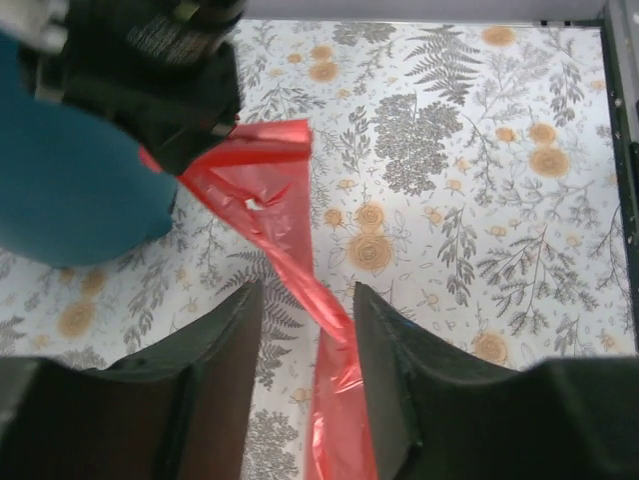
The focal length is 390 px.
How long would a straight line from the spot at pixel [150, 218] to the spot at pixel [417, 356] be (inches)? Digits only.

15.2

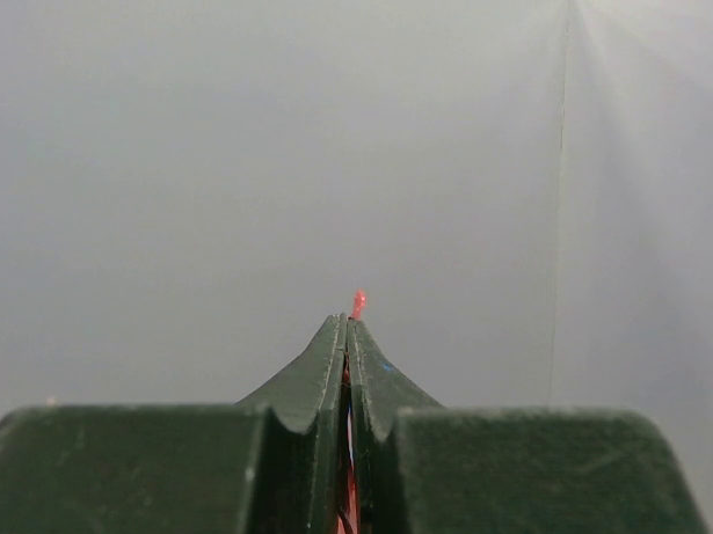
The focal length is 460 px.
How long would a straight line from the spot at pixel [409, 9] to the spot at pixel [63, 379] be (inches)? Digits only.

25.1

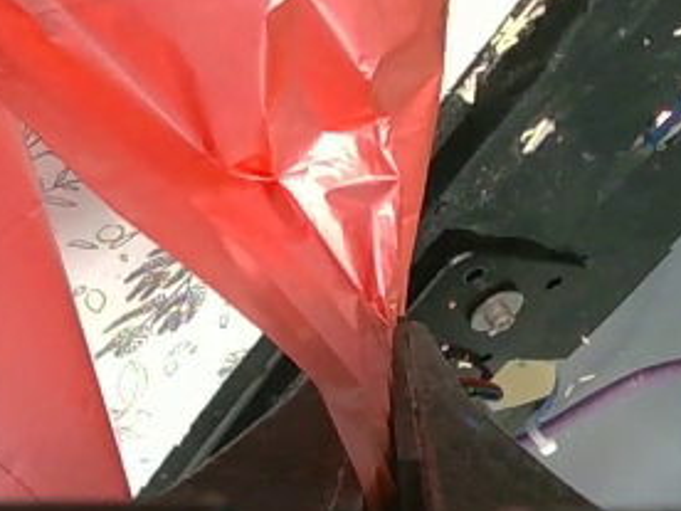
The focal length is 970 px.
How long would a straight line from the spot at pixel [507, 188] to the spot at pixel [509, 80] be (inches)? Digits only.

1.6

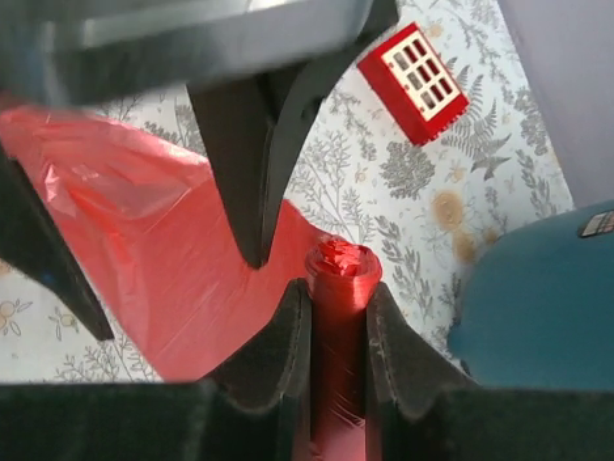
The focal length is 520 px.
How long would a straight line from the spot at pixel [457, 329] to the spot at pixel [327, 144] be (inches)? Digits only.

8.2

